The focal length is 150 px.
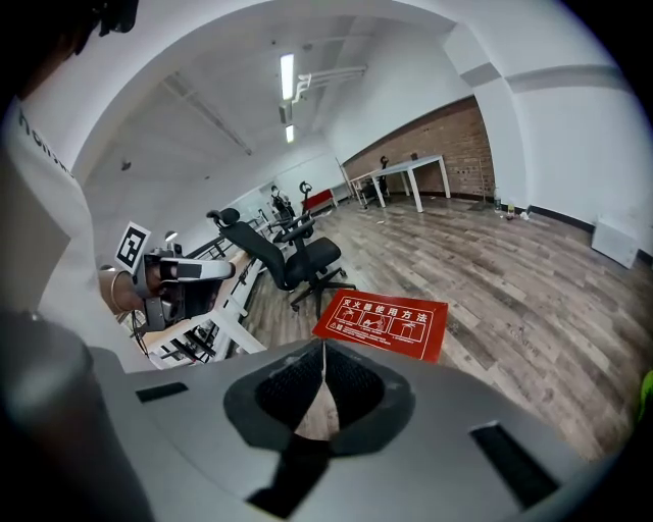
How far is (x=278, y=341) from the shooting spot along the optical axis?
1235 mm

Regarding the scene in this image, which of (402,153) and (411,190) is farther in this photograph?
(411,190)

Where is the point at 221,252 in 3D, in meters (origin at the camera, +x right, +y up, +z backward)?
(-1.623, 0.188, -2.175)

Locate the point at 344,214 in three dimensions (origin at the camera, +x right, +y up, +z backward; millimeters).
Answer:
(531, 1354, -4078)

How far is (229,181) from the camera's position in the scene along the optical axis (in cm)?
488.9

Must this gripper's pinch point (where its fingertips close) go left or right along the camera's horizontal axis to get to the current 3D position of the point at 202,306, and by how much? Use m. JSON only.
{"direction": "left", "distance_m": 0.191}

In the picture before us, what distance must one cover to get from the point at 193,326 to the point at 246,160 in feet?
20.990

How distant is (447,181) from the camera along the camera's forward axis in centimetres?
201.0

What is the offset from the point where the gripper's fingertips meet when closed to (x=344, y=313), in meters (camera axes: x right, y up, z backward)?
(0.069, -0.104, -0.370)

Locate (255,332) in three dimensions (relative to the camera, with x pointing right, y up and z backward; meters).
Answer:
(-0.718, -0.714, -1.451)

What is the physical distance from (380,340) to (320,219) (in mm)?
4726

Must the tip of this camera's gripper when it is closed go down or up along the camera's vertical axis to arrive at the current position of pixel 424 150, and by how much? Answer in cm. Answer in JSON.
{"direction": "up", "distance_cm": 207.6}

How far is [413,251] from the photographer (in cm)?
146.1

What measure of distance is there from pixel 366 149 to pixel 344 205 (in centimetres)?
202.5

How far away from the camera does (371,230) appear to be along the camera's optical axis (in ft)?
7.695

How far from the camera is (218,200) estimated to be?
16.520 ft

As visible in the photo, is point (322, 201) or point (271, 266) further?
point (322, 201)

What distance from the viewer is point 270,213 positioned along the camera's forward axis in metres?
5.854

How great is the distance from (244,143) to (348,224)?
14.167ft

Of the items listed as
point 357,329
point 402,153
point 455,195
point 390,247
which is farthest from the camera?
point 402,153

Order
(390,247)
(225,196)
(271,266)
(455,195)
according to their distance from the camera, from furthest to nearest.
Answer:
(225,196), (455,195), (390,247), (271,266)

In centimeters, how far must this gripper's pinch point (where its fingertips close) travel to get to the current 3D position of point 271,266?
104.2

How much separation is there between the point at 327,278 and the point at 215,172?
6.351m

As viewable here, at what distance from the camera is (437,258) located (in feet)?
4.007

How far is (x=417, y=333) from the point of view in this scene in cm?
31.9

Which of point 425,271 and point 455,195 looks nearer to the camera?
point 425,271

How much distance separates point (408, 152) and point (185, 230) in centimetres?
779.8
